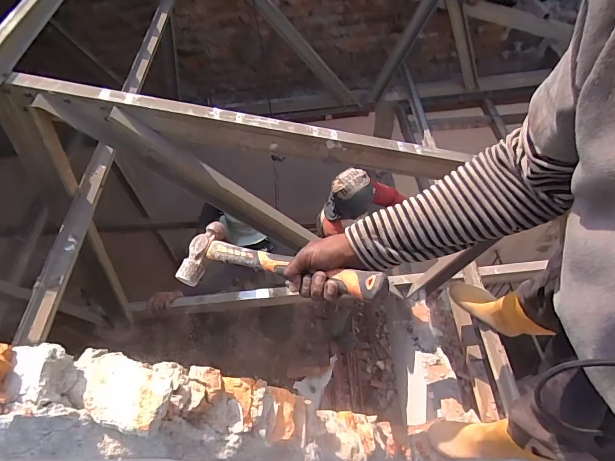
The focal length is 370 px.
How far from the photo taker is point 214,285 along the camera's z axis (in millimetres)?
1463

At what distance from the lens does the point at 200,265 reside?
25.04 inches

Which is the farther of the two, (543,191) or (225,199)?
(225,199)

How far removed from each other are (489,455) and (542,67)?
6.379 ft

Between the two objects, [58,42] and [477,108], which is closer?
[58,42]

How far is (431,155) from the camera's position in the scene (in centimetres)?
92.4

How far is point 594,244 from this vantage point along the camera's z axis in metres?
0.285

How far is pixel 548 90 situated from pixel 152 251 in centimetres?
235.4

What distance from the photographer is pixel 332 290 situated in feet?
1.562

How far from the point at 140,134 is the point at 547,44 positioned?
2.134 meters

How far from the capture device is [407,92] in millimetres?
2196

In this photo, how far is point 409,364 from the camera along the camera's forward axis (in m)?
1.946

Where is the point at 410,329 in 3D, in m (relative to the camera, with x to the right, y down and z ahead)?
(0.529, 0.509, 1.921)

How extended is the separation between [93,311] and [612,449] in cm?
160.1

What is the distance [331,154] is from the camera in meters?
0.903

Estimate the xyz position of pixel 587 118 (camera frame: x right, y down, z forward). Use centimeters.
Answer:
(19.9, -8.0, 26.5)

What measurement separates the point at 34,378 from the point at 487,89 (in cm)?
241.3

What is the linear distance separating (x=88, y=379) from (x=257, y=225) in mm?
585

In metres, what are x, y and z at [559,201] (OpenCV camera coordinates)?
(0.267, -0.031, 0.396)

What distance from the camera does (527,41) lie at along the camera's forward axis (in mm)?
2126

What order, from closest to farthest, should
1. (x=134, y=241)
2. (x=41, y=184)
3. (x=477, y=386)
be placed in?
(x=41, y=184) < (x=477, y=386) < (x=134, y=241)

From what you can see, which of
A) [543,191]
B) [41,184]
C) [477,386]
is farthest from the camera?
[477,386]

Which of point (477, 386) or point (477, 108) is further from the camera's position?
point (477, 108)
